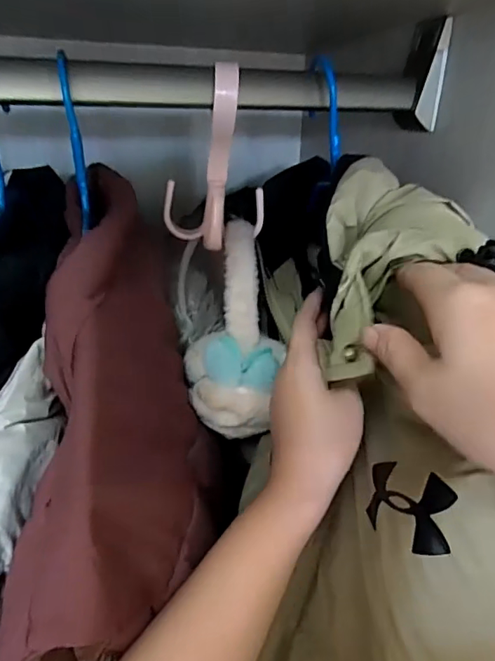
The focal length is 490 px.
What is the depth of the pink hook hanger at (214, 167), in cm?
38.5
